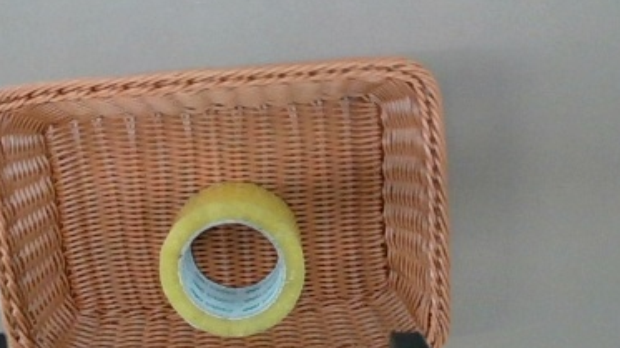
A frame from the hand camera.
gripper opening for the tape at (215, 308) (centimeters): 10.9
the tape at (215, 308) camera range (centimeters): 50.5
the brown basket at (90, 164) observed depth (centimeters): 53.4
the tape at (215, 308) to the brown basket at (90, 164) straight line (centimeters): 15.5
